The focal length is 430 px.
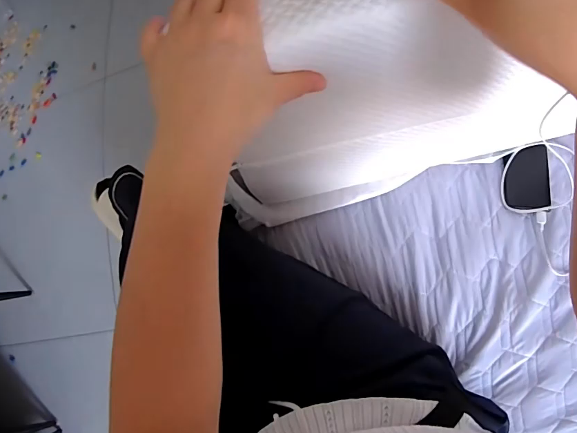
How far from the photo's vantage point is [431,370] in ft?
1.32

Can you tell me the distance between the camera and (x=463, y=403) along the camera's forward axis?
1.224 ft

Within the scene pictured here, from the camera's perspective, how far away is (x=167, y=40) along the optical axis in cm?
25.1

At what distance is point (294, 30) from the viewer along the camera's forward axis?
25.8 centimetres

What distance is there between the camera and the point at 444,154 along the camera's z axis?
0.53 metres

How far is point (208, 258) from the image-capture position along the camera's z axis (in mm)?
264

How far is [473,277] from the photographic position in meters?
0.51

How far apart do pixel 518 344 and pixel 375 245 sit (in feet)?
0.77

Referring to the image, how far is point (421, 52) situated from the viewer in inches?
11.58

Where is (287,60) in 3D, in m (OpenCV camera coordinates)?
(-0.003, -0.105, 0.276)

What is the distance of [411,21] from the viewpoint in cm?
26.2

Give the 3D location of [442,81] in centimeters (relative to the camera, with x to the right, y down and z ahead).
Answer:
(12.6, -11.6, 32.9)

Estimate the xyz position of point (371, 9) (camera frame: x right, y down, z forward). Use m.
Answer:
(0.050, -0.136, 0.251)
